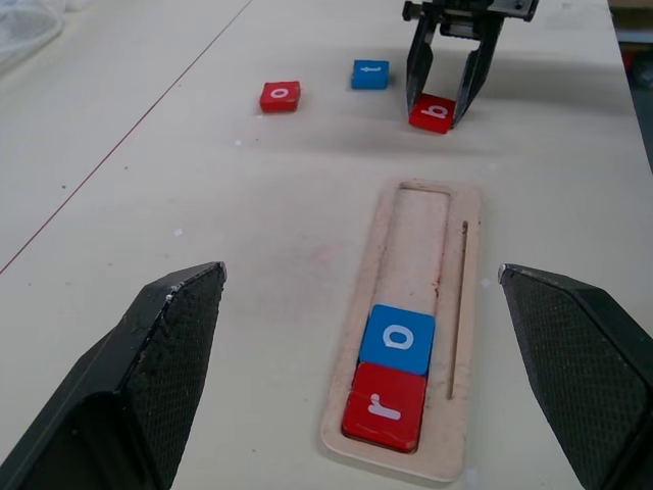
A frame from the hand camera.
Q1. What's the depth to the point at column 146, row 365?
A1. Around 2.5 inches.

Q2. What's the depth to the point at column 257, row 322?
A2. Around 8.0 inches.

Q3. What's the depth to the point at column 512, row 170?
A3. Around 10.1 inches.

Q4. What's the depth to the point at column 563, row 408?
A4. Around 3.0 inches.

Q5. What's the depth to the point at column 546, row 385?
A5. Around 3.2 inches.

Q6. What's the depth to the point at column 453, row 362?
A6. Around 7.2 inches.

